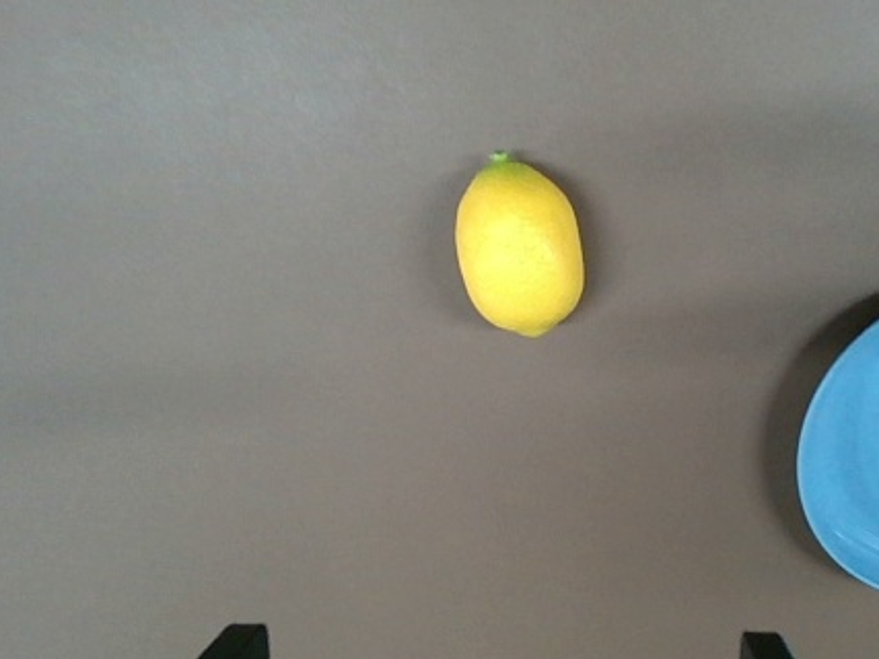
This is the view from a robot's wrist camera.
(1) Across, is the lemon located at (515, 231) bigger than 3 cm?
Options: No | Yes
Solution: Yes
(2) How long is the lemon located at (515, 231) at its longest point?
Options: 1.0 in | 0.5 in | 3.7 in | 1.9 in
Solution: 3.7 in
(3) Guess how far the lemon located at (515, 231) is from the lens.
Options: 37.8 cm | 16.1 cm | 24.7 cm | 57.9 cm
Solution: 37.8 cm
